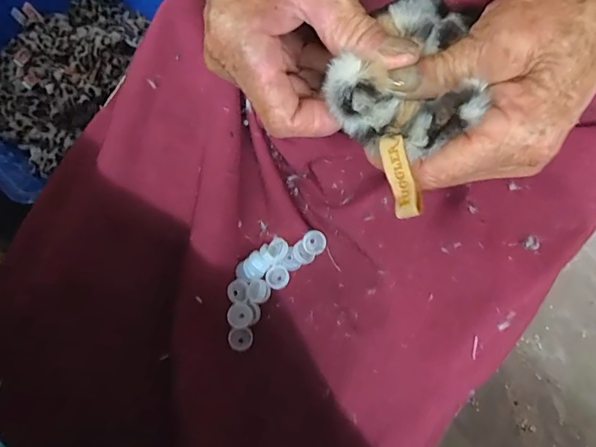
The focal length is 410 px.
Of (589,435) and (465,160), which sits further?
(589,435)

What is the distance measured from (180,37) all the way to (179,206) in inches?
4.75

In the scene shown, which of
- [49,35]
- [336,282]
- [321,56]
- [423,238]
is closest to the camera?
[321,56]

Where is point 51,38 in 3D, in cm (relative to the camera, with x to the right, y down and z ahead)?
(-53.8, -40.5, 91.8)

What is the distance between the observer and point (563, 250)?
9.34 inches

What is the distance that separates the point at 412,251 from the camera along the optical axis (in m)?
0.245

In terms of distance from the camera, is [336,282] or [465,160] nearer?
[465,160]

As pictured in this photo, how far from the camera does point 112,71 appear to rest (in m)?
0.889

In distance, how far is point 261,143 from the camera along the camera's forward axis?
0.917 feet

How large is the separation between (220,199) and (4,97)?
918mm

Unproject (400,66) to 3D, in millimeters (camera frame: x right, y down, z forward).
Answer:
(44, -68, 178)

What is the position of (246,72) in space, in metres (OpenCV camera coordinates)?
(-0.022, -0.064, 0.176)

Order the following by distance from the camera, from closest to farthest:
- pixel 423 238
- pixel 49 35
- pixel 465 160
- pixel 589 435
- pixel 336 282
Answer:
pixel 465 160
pixel 423 238
pixel 336 282
pixel 589 435
pixel 49 35

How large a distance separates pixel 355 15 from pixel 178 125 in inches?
6.21

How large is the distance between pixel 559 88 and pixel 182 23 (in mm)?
246

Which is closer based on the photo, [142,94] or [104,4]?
[142,94]

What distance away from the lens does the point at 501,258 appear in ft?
0.762

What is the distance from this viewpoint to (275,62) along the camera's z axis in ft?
0.577

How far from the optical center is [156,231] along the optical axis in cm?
28.3

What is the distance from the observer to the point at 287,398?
28.3 cm

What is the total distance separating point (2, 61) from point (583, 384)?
1.435 meters

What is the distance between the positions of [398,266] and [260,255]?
0.104 meters

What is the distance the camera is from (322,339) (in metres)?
0.256
